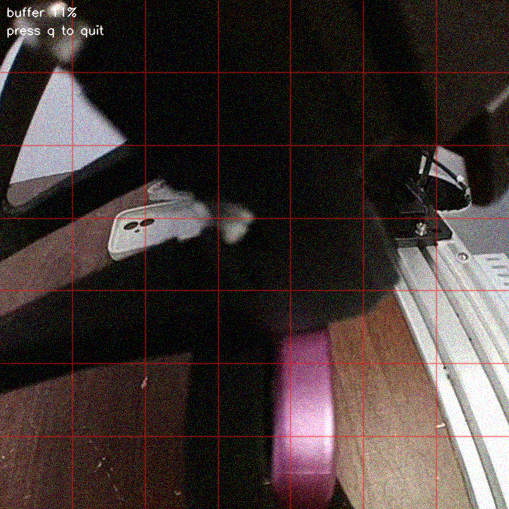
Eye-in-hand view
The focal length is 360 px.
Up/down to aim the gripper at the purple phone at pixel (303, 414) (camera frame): up
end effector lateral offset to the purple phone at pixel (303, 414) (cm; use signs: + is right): 0.5
